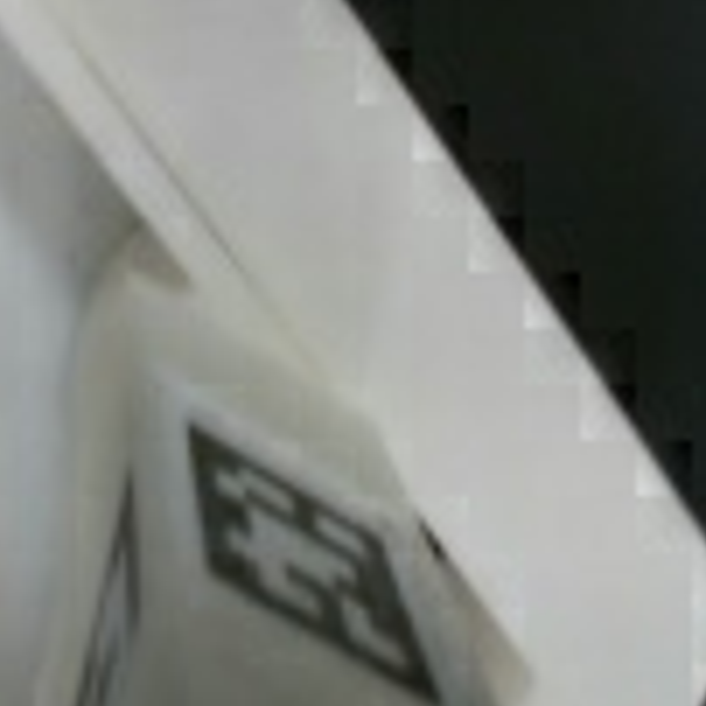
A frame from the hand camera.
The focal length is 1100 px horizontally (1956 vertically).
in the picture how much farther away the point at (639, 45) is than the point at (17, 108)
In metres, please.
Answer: About 0.022 m.
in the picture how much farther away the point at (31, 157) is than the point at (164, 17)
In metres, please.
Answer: About 0.025 m.
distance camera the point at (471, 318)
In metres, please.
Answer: About 0.135 m.
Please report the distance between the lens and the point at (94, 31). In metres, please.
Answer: About 0.119 m.
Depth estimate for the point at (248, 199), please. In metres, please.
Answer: About 0.126 m.
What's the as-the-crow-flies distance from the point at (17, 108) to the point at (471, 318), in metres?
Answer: About 0.062 m.
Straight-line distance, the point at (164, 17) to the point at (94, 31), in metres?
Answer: About 0.008 m.
